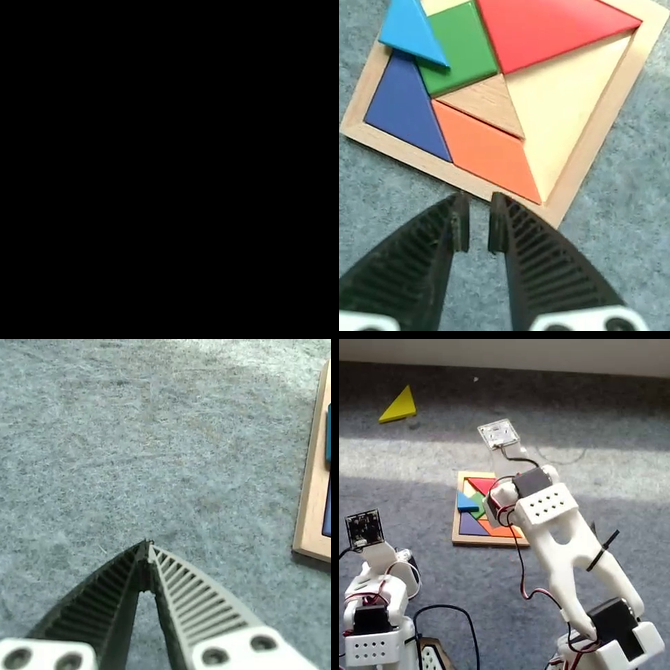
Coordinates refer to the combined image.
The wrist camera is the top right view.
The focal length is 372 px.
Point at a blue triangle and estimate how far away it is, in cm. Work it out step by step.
Location: (409, 24)
Edges: (379, 39), (426, 17)
Apparent size = √((426 − 379)² + (39 − 17)²) = 52 px
Real size ≈ 2.3 cm
Distance from the camera = focal length × real size ÷ apparent size = 372 × 2.3 ÷ 52 = 16.5 cm
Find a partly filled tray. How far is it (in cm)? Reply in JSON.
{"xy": [568, 111], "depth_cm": 18.7}
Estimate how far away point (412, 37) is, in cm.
16.8
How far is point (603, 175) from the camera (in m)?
0.194
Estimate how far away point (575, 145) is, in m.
0.188
